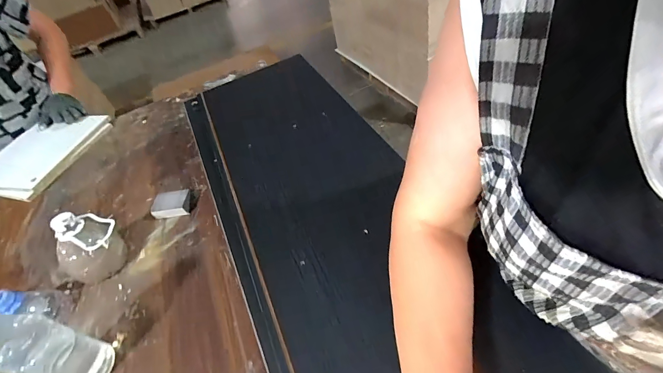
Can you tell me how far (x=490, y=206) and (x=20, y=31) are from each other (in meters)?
1.172

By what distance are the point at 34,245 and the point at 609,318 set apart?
2.889ft

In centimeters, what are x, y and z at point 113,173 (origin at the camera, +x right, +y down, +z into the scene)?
(-50.5, -2.9, 75.6)

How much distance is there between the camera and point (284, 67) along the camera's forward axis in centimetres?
81.2

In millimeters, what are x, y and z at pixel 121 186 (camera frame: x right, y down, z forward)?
(-466, -1, 722)

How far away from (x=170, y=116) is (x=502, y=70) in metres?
0.910

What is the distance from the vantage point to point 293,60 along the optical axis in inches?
31.96

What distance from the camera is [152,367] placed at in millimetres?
455

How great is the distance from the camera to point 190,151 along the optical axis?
2.507 ft

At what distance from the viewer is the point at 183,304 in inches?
19.92

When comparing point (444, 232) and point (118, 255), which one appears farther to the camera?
point (118, 255)

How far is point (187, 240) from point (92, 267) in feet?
0.485

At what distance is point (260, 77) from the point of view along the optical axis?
81.0 centimetres

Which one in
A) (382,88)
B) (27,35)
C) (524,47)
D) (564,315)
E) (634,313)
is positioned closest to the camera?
(524,47)

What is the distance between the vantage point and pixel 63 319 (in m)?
0.514

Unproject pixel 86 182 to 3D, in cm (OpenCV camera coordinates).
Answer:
(-56.4, -0.9, 75.1)

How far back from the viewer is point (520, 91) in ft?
0.637

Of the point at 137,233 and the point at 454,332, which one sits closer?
the point at 454,332

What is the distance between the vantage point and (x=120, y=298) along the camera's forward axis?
535 millimetres

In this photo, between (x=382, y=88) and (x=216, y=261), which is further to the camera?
(x=382, y=88)

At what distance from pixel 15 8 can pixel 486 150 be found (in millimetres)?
1234

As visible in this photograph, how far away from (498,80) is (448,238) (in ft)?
0.531

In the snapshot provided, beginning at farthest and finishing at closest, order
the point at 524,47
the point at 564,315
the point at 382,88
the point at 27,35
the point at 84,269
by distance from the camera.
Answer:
the point at 382,88 → the point at 27,35 → the point at 84,269 → the point at 564,315 → the point at 524,47
